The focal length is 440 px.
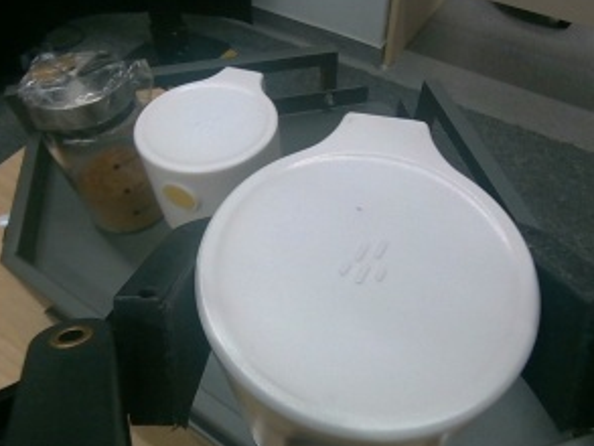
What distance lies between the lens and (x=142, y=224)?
1.066 feet

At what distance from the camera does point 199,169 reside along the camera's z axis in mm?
165

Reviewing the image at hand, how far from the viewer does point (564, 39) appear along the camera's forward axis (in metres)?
1.813

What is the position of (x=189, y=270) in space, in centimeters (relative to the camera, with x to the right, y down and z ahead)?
(-2.0, 0.9, 8.3)

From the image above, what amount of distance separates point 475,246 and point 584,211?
1.464 metres

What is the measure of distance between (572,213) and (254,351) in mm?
1473

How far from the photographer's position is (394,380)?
6.7 centimetres

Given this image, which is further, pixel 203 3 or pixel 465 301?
pixel 203 3

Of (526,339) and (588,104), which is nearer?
(526,339)

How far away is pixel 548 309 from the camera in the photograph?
3.17 inches

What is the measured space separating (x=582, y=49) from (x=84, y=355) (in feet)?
7.307

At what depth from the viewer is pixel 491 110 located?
1567 millimetres

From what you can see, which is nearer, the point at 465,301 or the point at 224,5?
the point at 465,301

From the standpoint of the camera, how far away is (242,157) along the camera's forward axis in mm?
167

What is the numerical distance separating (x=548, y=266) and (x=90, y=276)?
0.302 m

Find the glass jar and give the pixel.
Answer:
(88, 134)

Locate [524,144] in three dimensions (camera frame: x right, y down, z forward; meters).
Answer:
(0.770, -0.265, 1.458)

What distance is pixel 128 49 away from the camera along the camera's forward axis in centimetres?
178.5
